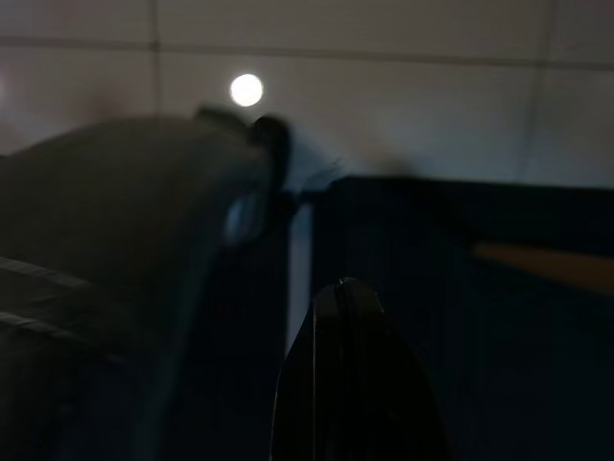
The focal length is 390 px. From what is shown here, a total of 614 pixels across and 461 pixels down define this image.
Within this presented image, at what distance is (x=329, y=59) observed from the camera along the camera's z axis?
554mm

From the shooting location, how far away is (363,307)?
3.32 inches

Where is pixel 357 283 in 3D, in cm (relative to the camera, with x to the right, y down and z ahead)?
(1.2, 1.4, 9.5)

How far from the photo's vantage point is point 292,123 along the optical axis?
576 millimetres

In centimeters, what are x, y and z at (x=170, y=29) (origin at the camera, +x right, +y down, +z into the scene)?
(-20.0, -28.2, 55.3)

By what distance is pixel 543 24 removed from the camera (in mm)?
531

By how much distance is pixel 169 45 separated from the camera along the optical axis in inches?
21.93

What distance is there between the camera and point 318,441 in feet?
0.210

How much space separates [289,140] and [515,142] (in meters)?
0.347

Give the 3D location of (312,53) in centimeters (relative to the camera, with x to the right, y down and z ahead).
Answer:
(0.3, -24.6, 55.3)

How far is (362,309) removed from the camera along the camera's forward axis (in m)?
0.084

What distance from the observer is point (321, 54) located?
0.553 m

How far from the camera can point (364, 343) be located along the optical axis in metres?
0.075
